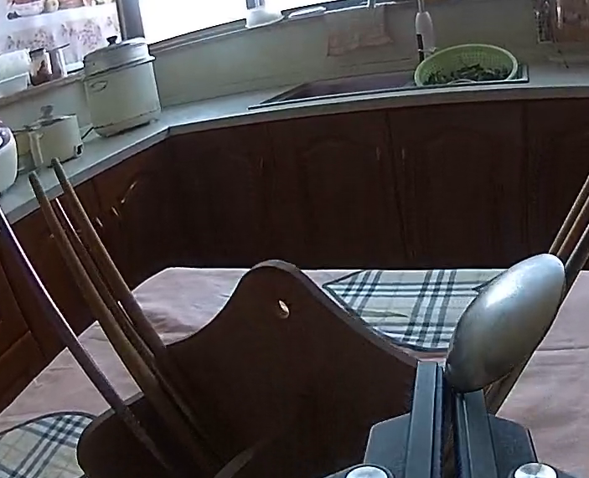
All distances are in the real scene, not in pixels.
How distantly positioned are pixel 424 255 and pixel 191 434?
1.225 meters

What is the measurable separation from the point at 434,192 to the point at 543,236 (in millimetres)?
301

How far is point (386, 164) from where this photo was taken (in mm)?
1300

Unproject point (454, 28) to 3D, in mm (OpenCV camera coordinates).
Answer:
(513, -727, 1595)

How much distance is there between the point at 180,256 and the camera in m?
1.680

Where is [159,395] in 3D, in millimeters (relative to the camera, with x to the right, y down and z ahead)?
(-58, 62, 200)

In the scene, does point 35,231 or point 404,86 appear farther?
point 404,86

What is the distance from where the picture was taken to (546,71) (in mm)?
1219

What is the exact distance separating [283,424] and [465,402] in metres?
0.100

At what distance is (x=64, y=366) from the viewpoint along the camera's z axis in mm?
475

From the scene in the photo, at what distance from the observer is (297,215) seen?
1.491 meters

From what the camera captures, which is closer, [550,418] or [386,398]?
[386,398]

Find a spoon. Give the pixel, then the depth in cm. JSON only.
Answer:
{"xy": [508, 325], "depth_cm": 10.1}

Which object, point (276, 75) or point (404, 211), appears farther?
point (276, 75)

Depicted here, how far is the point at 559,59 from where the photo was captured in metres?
1.341

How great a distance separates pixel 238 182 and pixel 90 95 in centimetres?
61.8

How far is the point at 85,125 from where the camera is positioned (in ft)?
5.765

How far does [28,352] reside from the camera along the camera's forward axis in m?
1.101
